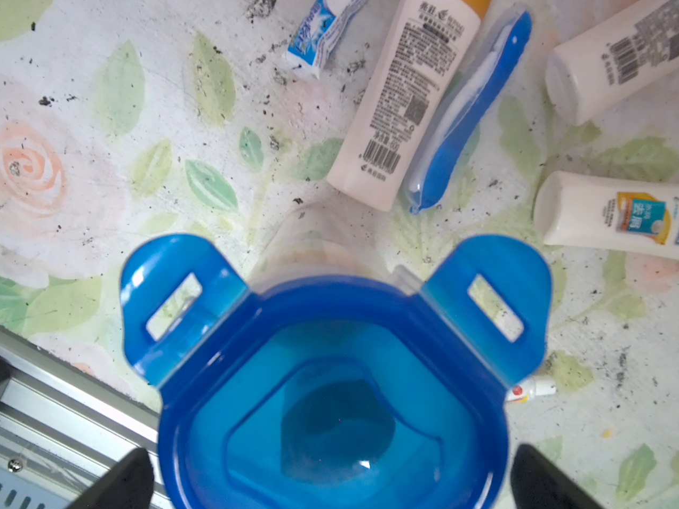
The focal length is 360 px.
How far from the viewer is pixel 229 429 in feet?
0.27

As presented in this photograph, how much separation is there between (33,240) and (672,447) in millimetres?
470

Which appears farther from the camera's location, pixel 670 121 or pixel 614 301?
pixel 614 301

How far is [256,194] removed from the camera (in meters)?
0.21

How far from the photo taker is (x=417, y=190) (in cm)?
20.2

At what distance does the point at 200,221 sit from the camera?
216 millimetres

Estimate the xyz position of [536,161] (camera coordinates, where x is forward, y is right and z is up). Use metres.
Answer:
(0.218, 0.117, 0.052)

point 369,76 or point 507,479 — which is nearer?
point 369,76

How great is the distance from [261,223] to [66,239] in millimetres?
119

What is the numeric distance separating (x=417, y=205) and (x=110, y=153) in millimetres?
179

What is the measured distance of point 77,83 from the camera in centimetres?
19.2

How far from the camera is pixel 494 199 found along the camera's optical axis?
223 mm

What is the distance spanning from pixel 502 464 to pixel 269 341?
2.41 inches

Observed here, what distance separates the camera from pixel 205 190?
0.21 metres

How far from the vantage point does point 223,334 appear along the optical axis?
0.249 feet

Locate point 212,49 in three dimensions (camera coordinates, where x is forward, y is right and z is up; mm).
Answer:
(192, -69, 103)

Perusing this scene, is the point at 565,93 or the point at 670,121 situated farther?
the point at 670,121

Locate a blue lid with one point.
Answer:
(337,420)
